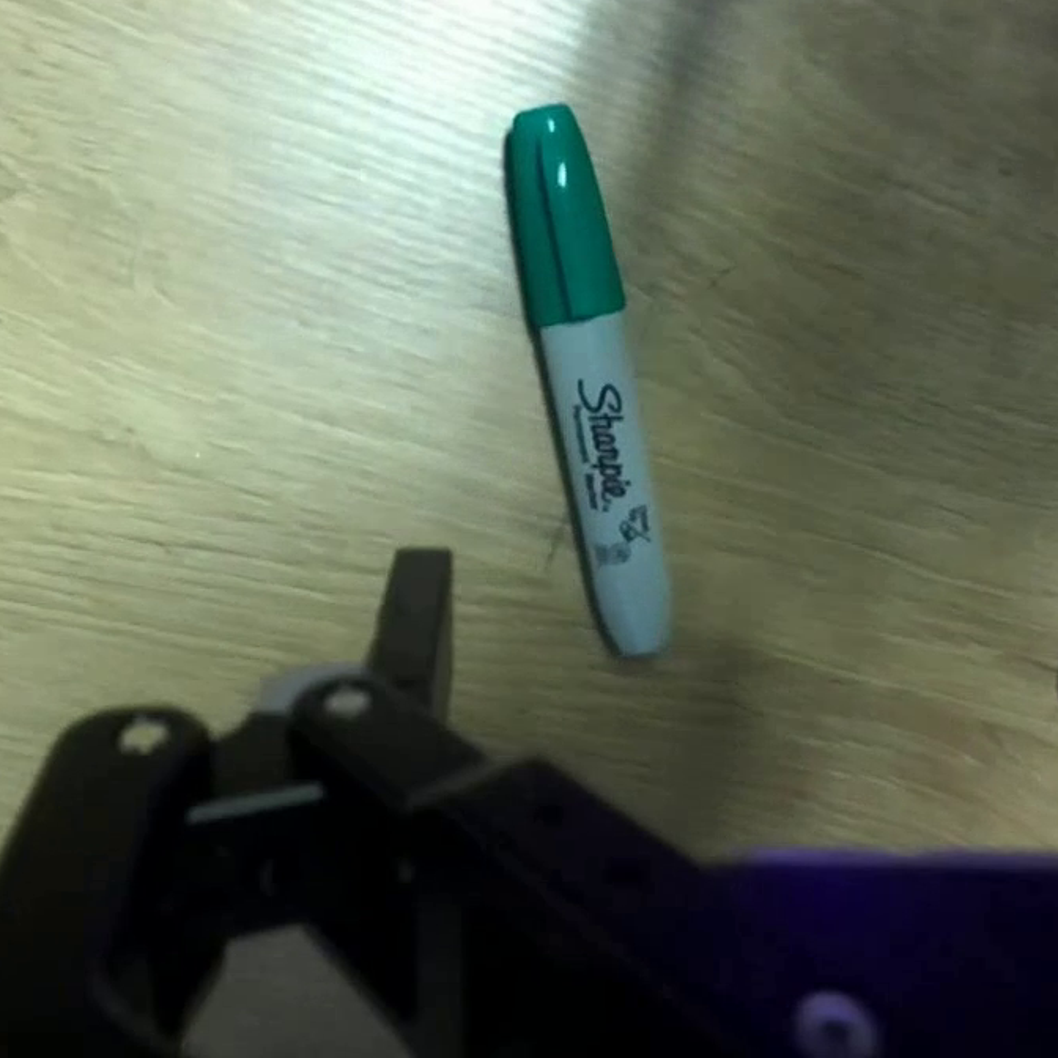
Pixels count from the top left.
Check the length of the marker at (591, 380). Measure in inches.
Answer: About 5.6 in.
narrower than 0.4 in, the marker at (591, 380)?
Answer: No.
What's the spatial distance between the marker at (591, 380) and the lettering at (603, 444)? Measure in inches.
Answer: About 0.7 in.
